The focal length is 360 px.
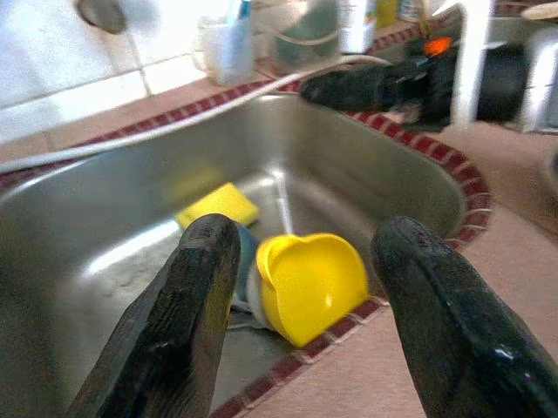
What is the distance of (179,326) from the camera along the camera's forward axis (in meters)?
0.060

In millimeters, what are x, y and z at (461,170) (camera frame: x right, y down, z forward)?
(161, -34, 309)

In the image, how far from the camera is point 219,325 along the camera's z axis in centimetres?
7.9

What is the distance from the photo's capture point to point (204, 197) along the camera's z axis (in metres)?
0.487

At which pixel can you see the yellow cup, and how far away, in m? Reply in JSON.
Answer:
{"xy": [309, 282], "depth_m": 0.338}

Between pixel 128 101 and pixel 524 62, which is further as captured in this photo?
pixel 128 101

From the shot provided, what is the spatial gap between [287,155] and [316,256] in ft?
0.689

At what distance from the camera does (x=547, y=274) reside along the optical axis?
219 millimetres

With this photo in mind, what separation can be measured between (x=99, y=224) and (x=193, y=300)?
1.322ft

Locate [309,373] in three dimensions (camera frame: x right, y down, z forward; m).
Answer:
(0.015, 0.089, 0.186)

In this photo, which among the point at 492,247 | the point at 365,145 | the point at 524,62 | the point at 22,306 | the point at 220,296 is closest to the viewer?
the point at 220,296

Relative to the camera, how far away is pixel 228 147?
47.0 cm

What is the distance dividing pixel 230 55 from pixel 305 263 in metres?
0.282

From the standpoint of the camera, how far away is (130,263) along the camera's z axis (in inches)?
17.20

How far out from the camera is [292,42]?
430 millimetres

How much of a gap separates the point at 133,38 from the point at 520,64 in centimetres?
40.8

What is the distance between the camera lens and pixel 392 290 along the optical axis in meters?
0.091

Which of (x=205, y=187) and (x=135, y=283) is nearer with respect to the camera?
(x=135, y=283)
